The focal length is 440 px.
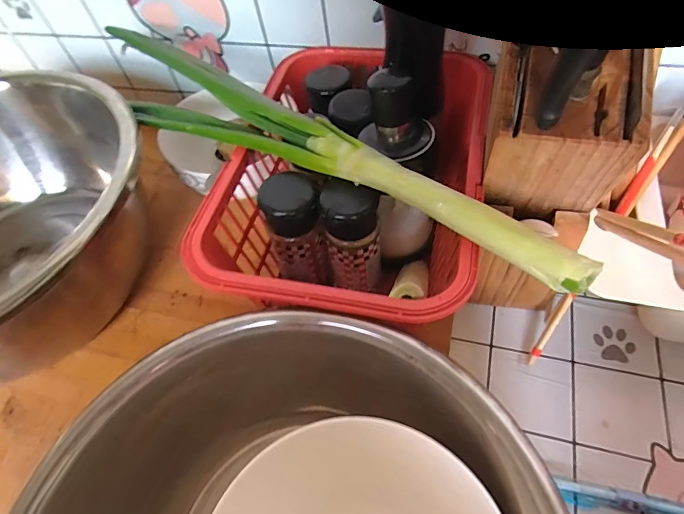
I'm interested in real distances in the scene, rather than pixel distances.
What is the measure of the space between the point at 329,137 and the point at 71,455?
22.8cm

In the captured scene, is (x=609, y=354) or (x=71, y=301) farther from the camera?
(x=609, y=354)

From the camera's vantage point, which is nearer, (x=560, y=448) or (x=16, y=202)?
(x=560, y=448)

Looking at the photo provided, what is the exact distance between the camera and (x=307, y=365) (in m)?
0.254

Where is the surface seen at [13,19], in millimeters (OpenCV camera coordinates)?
(-348, -252, 463)

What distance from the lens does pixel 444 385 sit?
217 millimetres

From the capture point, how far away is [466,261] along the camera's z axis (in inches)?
9.55

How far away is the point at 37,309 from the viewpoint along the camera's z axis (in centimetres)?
27.4

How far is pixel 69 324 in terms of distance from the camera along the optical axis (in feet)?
1.055

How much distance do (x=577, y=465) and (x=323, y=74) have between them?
0.347 metres

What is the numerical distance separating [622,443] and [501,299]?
0.125 meters

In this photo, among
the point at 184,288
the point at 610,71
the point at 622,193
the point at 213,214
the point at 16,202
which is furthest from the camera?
the point at 16,202

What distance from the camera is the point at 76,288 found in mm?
296

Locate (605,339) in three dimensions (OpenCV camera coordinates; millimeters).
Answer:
(205, 64, 340)

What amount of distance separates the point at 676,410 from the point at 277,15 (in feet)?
1.479

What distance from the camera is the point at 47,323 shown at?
297 millimetres

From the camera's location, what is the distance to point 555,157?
226mm

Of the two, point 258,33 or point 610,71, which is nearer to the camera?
point 610,71

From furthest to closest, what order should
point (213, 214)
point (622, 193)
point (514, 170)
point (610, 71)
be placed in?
point (622, 193), point (213, 214), point (514, 170), point (610, 71)

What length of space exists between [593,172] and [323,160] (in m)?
0.155

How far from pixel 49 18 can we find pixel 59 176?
6.70 inches

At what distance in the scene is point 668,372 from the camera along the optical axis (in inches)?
12.64

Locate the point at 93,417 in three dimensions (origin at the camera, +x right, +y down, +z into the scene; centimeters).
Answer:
(-12.9, 8.4, 22.7)
